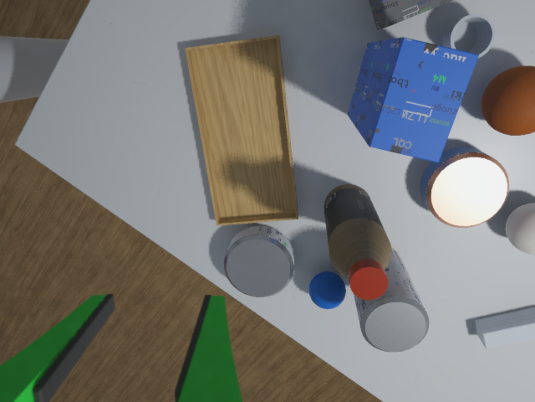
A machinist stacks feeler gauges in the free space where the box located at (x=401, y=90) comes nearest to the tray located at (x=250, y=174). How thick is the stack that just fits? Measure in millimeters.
65 millimeters
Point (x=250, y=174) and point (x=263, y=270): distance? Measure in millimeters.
115 millimeters
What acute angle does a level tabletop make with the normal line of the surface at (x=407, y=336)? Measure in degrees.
90 degrees
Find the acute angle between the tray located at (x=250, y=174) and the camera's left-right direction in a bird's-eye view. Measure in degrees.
83 degrees
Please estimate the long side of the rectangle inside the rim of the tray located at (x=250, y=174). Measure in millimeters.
198 millimeters
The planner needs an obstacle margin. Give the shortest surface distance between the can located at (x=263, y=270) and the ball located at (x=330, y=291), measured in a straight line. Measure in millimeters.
25 millimeters
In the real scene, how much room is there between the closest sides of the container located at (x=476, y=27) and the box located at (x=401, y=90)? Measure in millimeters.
25 millimeters
